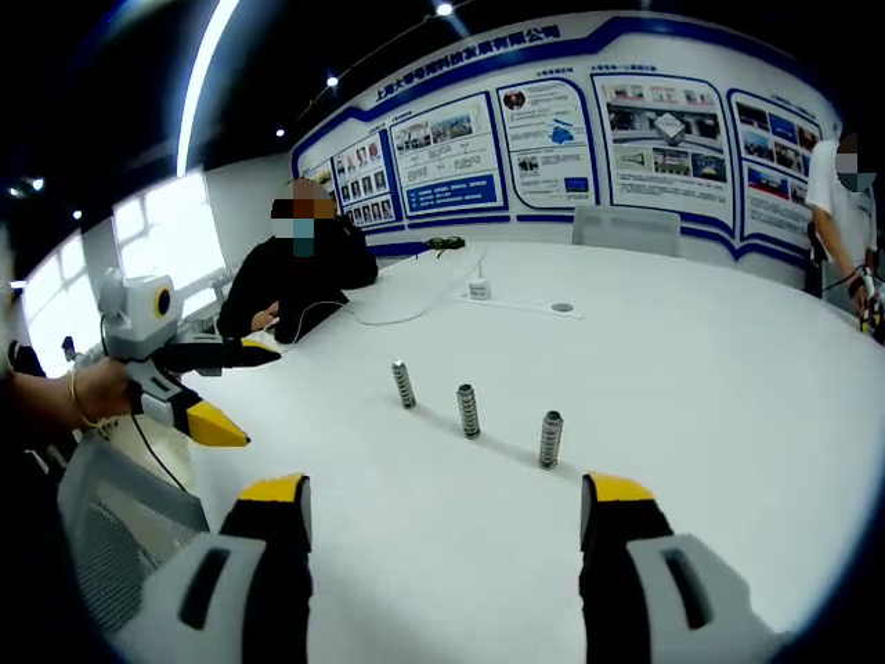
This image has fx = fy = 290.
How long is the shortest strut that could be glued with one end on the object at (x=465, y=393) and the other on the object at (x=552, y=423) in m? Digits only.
0.065
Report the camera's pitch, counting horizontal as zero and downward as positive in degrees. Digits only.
26
